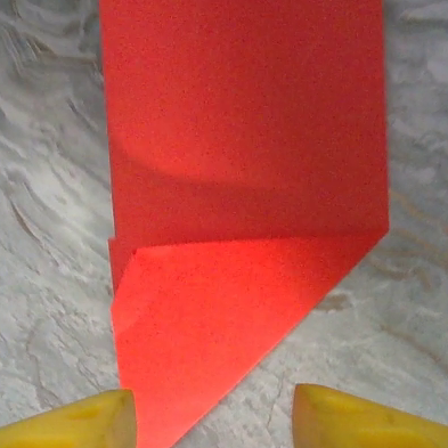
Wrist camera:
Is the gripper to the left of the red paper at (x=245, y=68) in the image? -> Yes
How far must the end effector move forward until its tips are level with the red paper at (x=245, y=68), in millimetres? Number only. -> 100
